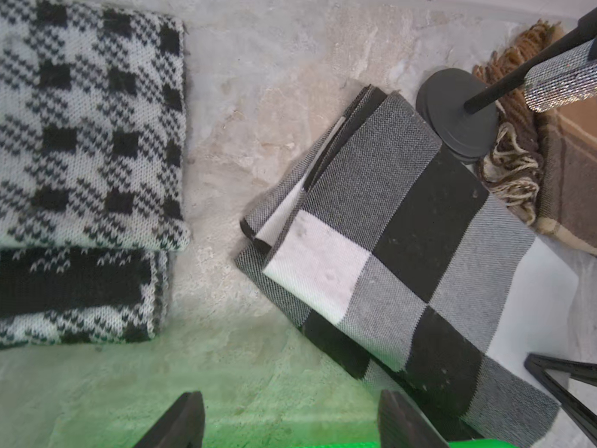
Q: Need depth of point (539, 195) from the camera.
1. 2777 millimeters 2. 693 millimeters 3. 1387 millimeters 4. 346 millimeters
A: 4
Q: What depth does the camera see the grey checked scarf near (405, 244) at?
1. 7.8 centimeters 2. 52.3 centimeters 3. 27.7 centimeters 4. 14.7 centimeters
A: 3
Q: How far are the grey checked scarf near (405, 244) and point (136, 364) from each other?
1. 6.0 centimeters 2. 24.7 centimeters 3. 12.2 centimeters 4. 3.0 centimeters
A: 2
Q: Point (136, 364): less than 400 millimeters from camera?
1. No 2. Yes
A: 2
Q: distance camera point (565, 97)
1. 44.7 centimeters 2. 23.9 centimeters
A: 2
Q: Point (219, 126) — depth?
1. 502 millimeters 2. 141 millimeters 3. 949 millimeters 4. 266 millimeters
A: 4
